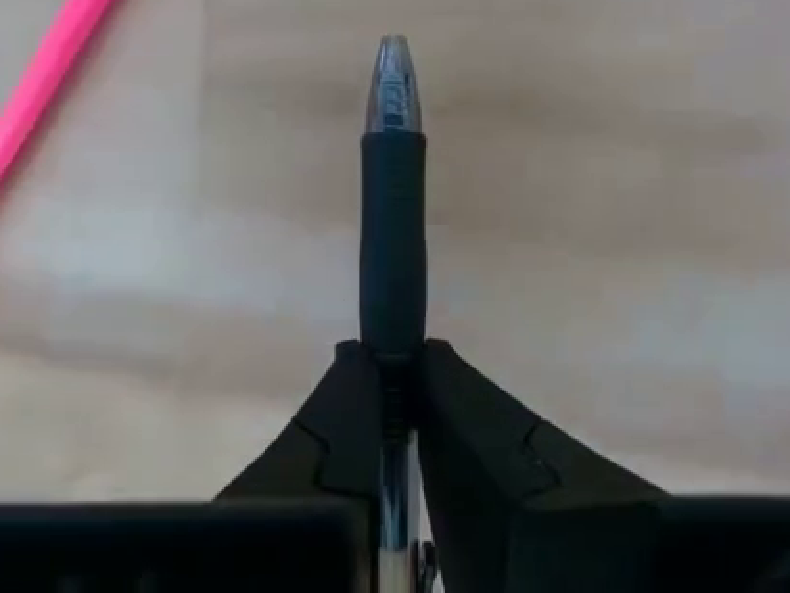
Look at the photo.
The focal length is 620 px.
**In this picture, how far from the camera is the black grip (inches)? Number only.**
3.8

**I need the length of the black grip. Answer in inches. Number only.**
1.4

